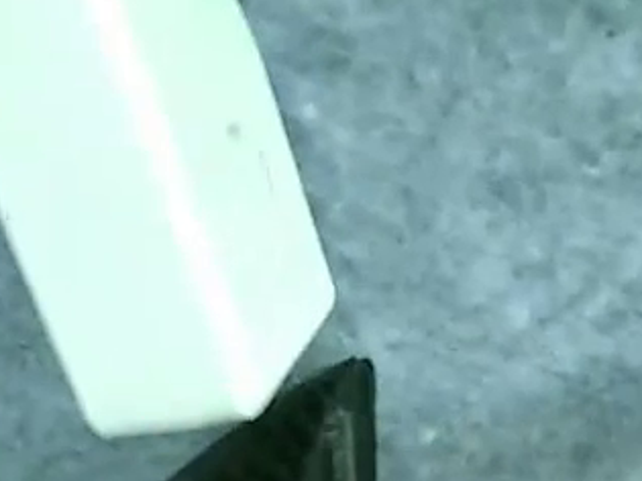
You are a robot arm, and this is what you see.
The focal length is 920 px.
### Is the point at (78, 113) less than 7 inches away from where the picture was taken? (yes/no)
yes

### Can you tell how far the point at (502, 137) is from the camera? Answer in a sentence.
The distance from the camera to the point at (502, 137) is 4.5 inches.

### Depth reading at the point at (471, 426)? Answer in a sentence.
The camera is separated from the point at (471, 426) by 5.1 inches.

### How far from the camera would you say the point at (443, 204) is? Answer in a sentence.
The estimated depth of the point at (443, 204) from the camera is 4.6 inches.

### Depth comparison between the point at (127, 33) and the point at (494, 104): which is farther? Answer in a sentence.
Between the point at (127, 33) and the point at (494, 104), the greater distance from the camera belongs to the point at (494, 104).

